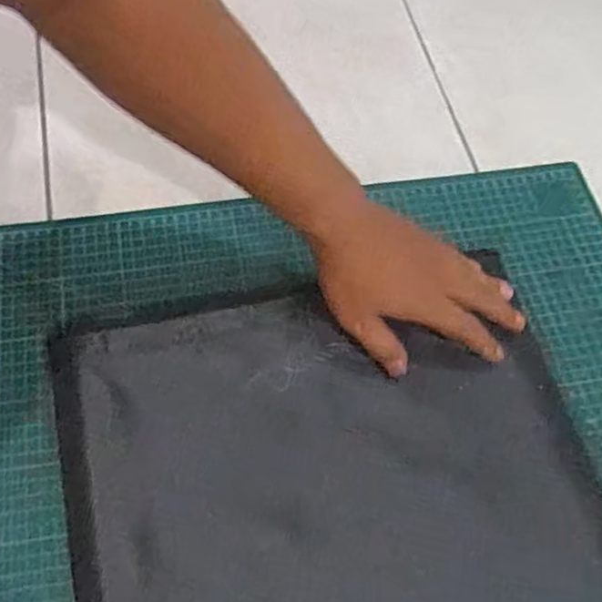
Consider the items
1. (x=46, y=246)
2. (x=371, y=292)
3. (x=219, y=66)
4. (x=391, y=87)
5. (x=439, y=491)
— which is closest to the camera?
(x=219, y=66)

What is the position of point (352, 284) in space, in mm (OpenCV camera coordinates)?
(32, -12, 428)

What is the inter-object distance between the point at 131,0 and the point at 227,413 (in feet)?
0.959

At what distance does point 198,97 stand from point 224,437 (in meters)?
0.248

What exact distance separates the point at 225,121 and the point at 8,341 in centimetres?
26.8

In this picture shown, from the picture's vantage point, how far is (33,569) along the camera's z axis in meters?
0.429

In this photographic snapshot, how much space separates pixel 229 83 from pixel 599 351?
1.294ft

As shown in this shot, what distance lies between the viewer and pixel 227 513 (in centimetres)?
45.8

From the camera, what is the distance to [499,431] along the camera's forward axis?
1.638 ft

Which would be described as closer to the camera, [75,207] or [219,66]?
[219,66]

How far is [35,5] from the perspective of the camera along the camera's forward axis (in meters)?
0.291

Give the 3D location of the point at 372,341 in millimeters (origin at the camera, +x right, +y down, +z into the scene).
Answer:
(48, 27, 453)

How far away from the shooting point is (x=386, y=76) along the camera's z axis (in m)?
0.673

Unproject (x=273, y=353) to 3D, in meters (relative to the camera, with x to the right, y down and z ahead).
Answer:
(-0.022, 0.039, 0.489)

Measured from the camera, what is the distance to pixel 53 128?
561 millimetres

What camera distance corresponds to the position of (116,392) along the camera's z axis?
47.3 cm

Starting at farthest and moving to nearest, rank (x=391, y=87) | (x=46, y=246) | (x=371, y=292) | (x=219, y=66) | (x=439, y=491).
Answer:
(x=391, y=87) > (x=46, y=246) > (x=439, y=491) > (x=371, y=292) > (x=219, y=66)

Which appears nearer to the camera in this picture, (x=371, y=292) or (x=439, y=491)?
(x=371, y=292)

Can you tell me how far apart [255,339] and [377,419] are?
107mm

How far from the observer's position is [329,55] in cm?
67.7

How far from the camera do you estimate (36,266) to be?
518 mm

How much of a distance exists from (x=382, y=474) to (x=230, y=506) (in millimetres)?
110

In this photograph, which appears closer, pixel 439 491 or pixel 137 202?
pixel 439 491
